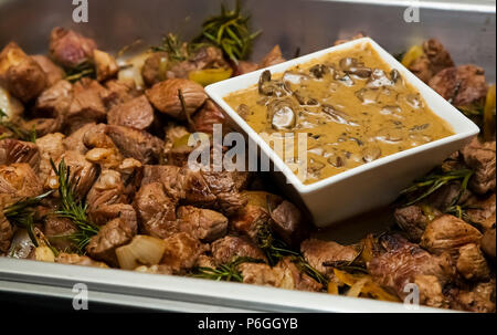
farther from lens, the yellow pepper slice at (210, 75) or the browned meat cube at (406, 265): yellow pepper slice
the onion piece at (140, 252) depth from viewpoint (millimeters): 506
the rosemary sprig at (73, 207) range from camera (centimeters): 54.7
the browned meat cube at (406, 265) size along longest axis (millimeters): 49
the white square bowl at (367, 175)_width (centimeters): 10.8
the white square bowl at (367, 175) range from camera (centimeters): 52.0
